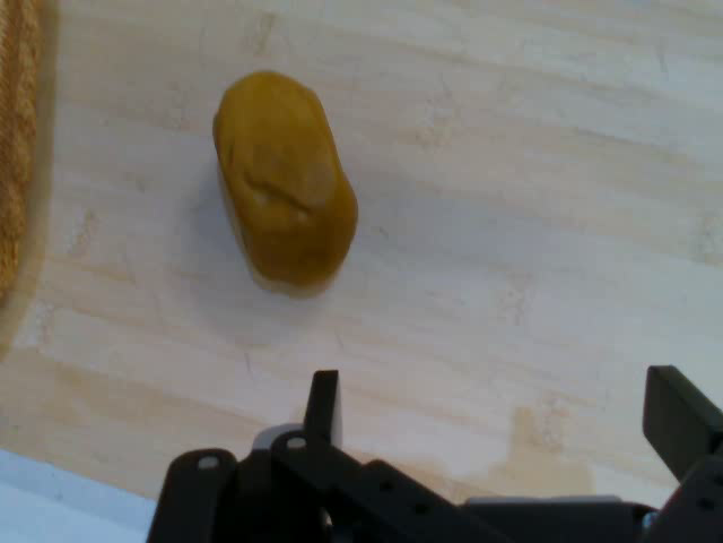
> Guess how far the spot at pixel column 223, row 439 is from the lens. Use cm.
Roughly 30.0 cm.
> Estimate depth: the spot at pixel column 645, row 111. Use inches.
That's 12.6 in.
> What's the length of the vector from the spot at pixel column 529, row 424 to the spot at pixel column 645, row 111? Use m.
About 0.154 m, straight-line.
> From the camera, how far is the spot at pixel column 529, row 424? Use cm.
Estimated at 29.2 cm.
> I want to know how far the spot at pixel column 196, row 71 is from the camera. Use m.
Around 0.342 m.
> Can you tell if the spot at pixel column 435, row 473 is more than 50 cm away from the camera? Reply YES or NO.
NO
